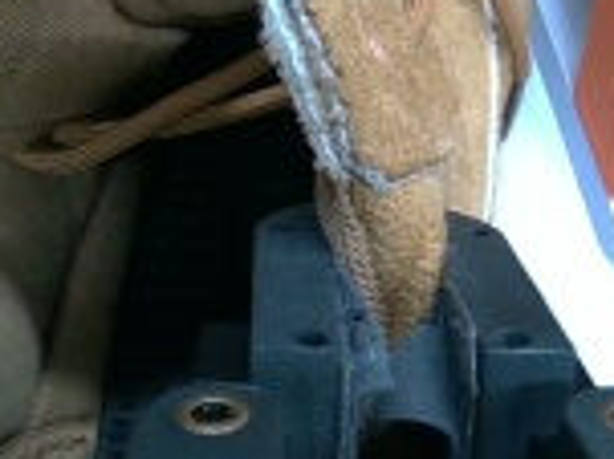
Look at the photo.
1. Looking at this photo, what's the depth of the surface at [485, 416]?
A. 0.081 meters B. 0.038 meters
A
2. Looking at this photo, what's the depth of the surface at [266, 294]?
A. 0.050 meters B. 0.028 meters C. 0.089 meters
C
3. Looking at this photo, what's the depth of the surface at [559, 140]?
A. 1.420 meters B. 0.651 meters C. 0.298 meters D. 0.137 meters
C
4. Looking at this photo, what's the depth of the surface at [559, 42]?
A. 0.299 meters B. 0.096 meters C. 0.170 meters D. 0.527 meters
A
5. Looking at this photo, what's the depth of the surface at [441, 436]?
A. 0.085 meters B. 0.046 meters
A
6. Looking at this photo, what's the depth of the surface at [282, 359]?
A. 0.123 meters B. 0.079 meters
B
